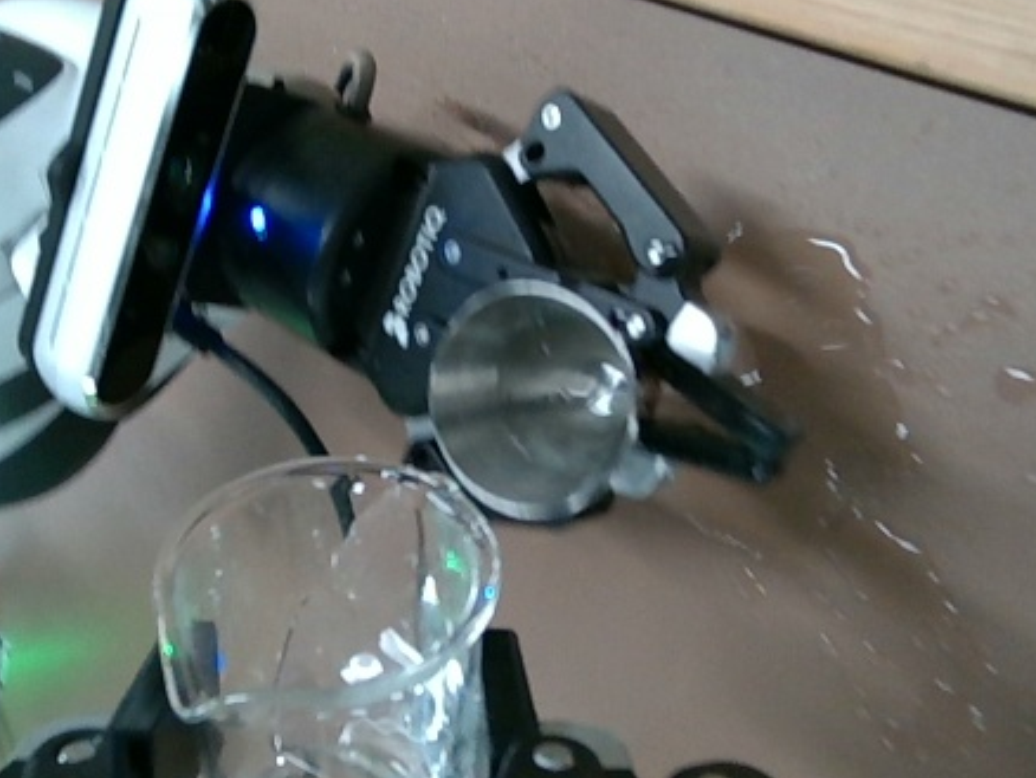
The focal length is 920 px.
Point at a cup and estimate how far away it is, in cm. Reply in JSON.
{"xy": [329, 590], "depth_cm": 15.8}
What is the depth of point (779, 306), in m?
0.299
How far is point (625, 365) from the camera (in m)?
0.208
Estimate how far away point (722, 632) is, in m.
0.321
